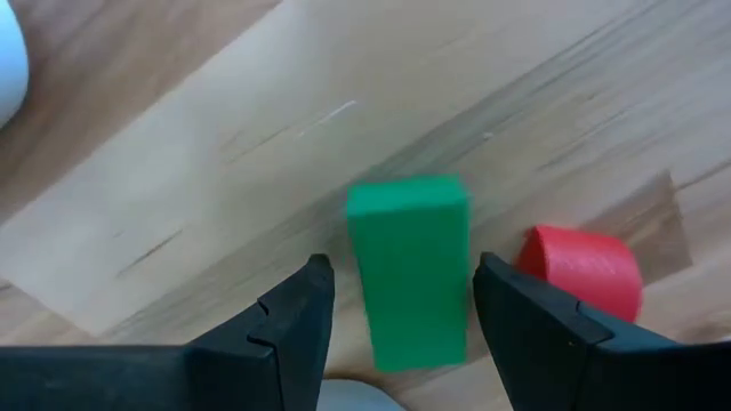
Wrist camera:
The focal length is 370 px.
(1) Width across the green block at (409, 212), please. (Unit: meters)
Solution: Looks like 0.028 meters.
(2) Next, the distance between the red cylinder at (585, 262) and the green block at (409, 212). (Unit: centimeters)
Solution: approx 5.2 centimeters
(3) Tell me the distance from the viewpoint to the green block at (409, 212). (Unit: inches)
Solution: Somewhere near 3.5 inches.
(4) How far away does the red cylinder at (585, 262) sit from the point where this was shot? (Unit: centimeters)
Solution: Roughly 10.0 centimeters from the viewpoint.
